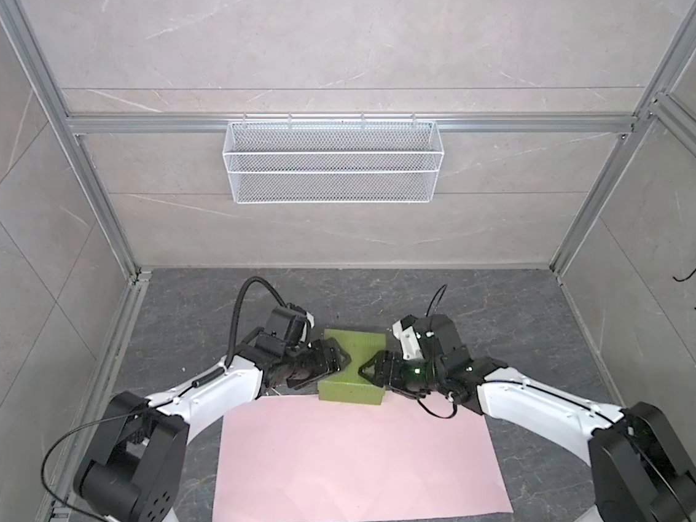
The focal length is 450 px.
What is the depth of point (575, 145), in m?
0.99
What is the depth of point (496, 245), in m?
1.22
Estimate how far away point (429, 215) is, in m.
1.14
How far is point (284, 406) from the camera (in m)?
0.98
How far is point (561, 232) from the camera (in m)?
1.19
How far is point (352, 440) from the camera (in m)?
0.92
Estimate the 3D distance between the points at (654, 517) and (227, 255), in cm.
105.2
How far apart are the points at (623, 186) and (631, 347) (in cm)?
37.0
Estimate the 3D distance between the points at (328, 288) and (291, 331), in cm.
46.4
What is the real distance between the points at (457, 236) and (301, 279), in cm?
43.4
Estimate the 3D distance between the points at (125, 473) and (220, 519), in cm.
41.6
